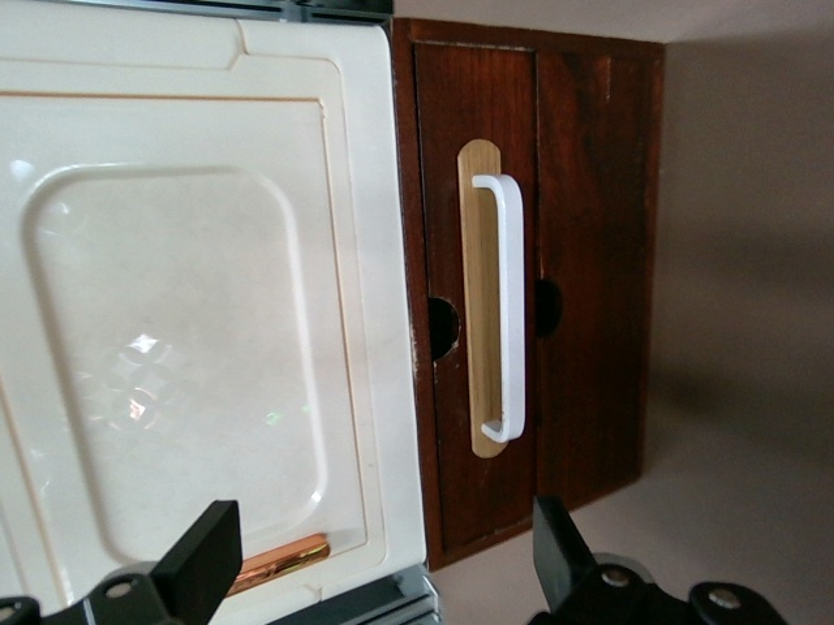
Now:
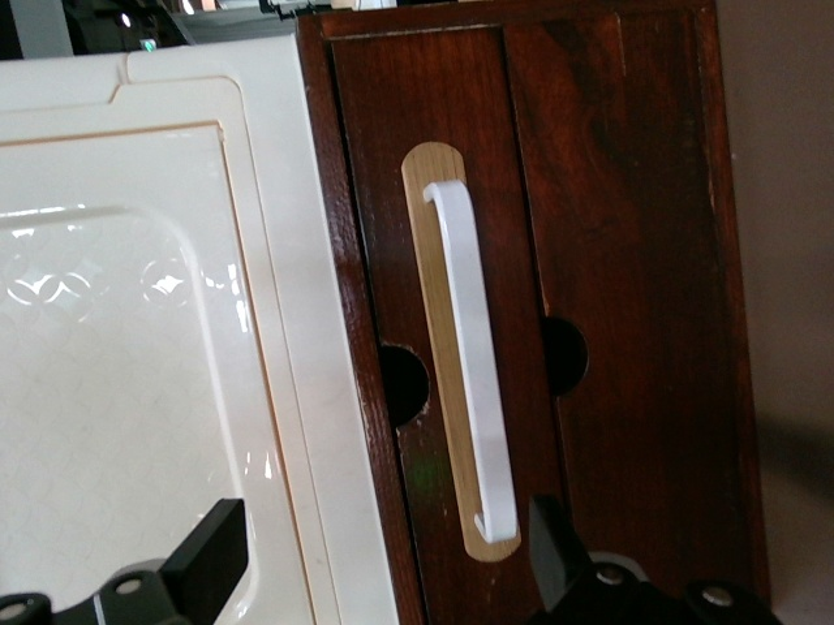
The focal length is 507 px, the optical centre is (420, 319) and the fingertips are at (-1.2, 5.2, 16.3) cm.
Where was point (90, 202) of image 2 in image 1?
[204, 160]
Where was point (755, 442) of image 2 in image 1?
[647, 369]
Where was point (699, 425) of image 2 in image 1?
[620, 359]
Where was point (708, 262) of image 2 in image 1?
[638, 245]
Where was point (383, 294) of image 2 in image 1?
[434, 257]
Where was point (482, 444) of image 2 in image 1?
[510, 374]
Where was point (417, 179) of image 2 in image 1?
[469, 168]
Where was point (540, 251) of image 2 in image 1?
[542, 231]
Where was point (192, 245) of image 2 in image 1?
[289, 206]
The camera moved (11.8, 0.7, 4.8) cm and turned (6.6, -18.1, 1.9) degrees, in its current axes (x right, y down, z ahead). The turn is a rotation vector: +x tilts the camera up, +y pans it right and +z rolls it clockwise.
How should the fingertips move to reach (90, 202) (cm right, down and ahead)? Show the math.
In image 1: (204, 160)
Lens distortion: small
With the camera's turn undone = (204, 160) rotated by (-6.6, 18.1, -1.9) degrees = (376, 236)
Disparity in x = 376 − 90 = 286 px
Pixels from centre = 376 − 420 = -44 px
Depth = (focal length × move right − pixels from centre × move ahead) / disparity = (507 × 11.8 − (-44) × 4.8) / 286 = (5982.6 − (-211.2)) / 286 = 6193.8 / 286 = 21.7 cm
Right of the camera ≈ -14.3 cm
Down from the camera ≈ -5.1 cm
From the fingertips = (right, down, depth) − fingertips = (-14.3, -5.1, 21.7) − (-1.2, 5.2, 16.3) = (-13.1, -10.3, 5.4) cm
Would the fingertips close on that exact spot? no
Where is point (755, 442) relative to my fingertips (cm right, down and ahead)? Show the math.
In image 1: (647, 369)
Lens distortion: small
With the camera's turn undone = (647, 369) rotated by (-6.6, 18.1, -1.9) degrees = (891, 436)
Disparity in x = 891 − 755 = 136 px
Pixels from centre = 891 − 420 = 471 px
Depth = (focal length × move right − pixels from centre × move ahead) / disparity = (507 × 11.8 − 471 × 4.8) / 136 = (5982.6 − 2260.8) / 136 = 3721.8 / 136 = 27.4 cm
Right of the camera = (x − centre x) × depth / focal length = (755 − 420) × 27.4 / 507 = 18.1 cm
Down from the camera = (y − centre y) × depth / focal length = (442 − 319) × 27.4 / 507 = 6.6 cm
From the fingertips = (right, down, depth) − fingertips = (18.1, 6.6, 27.4) − (-1.2, 5.2, 16.3) = (19.3, 1.4, 11.1) cm
Would the fingertips close on that exact spot? no
